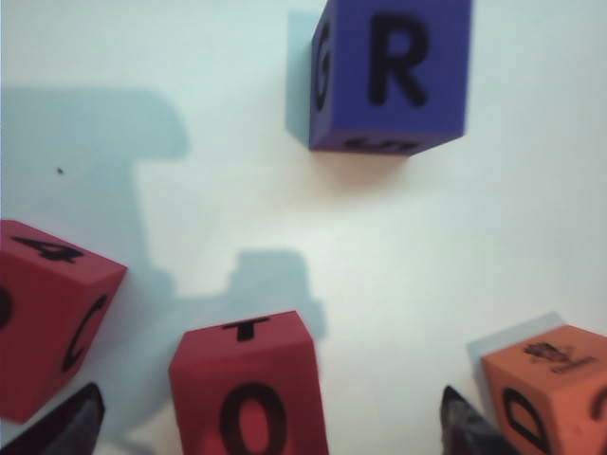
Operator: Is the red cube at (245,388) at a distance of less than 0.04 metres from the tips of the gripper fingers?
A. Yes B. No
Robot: B.
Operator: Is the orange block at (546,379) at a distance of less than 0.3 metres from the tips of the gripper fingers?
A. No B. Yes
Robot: B.
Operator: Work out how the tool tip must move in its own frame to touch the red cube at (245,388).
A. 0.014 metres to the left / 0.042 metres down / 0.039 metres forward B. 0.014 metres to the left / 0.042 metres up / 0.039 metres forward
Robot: A.
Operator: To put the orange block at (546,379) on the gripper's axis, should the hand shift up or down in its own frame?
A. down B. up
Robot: A.
